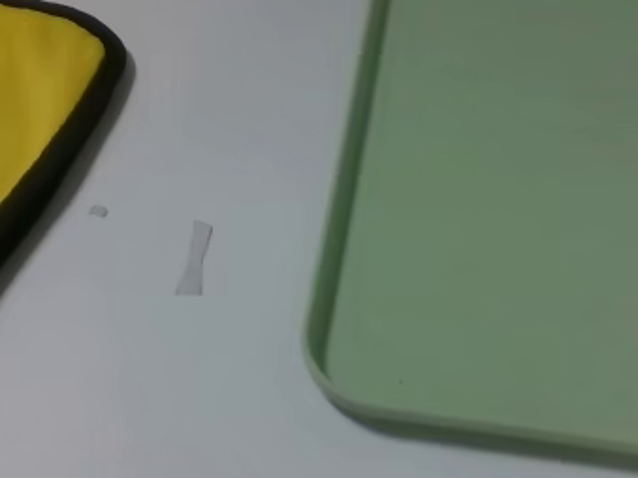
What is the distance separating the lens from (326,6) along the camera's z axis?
58.4 cm

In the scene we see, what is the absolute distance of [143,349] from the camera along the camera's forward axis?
0.44 m

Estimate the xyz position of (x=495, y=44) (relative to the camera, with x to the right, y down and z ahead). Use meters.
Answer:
(0.086, -0.095, 0.561)

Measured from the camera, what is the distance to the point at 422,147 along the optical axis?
1.692ft

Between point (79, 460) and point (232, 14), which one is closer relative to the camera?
point (79, 460)

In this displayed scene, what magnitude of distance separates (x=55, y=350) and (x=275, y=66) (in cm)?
18.6

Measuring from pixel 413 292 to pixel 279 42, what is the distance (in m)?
0.17

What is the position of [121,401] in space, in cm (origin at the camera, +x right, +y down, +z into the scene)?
(-7.4, 6.1, 42.7)

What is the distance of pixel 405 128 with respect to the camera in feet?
1.72

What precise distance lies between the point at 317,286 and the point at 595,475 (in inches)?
5.09

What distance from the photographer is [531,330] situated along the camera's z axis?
45.0 centimetres

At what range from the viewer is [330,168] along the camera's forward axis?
508 millimetres

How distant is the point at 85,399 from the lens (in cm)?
42.8

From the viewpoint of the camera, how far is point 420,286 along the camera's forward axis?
46.4 centimetres

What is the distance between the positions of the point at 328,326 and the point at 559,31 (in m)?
0.21

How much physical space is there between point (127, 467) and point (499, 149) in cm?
22.0

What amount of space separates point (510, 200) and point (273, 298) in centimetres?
11.5

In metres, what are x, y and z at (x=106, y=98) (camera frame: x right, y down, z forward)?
(-0.097, -0.064, 0.525)

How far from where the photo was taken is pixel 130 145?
20.35 inches
